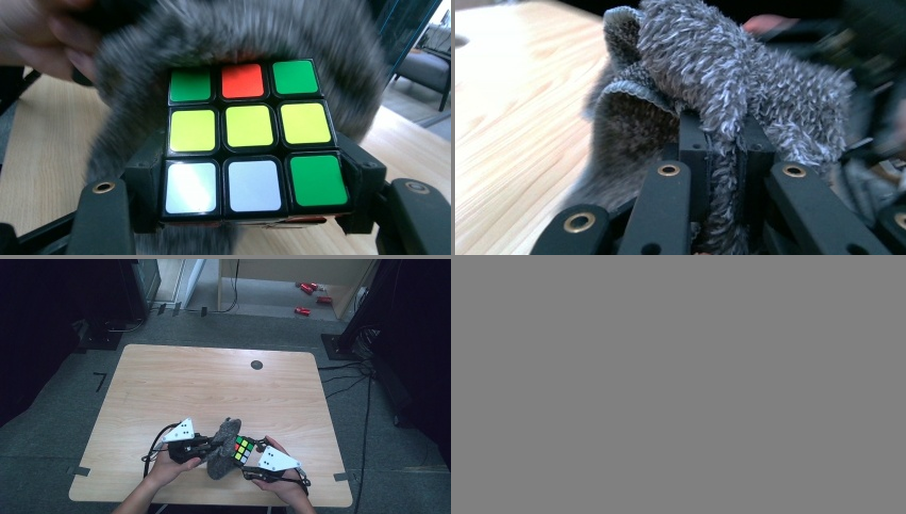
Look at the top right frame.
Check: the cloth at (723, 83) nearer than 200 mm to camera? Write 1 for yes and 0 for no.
1
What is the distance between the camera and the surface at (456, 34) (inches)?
That's 14.7 in.
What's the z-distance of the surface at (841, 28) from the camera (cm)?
Around 16.0 cm.
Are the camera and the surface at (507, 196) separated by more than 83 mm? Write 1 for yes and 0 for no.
1
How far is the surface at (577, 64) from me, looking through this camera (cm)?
Depth: 38.0 cm.
